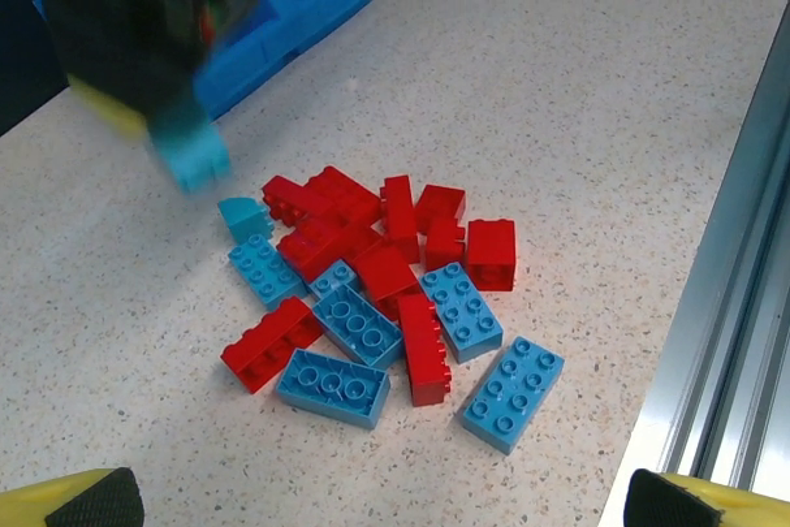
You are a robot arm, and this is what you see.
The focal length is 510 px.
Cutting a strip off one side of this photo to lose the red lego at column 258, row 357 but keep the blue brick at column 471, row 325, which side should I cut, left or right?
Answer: left
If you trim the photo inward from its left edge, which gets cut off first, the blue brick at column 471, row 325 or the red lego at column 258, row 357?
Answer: the red lego
